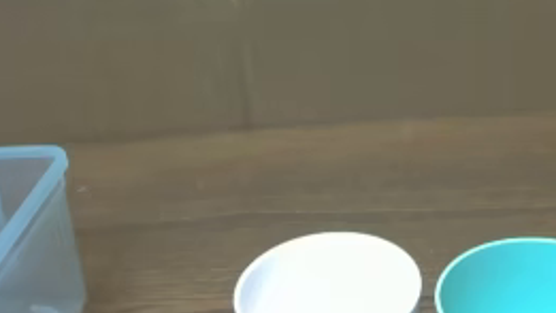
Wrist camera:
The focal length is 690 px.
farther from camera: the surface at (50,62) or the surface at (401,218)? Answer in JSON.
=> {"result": "surface at (50,62)"}
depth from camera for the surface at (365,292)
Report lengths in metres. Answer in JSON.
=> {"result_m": 0.310}
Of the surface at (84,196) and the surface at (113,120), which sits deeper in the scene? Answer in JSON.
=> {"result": "surface at (113,120)"}
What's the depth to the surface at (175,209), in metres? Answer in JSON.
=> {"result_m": 0.528}
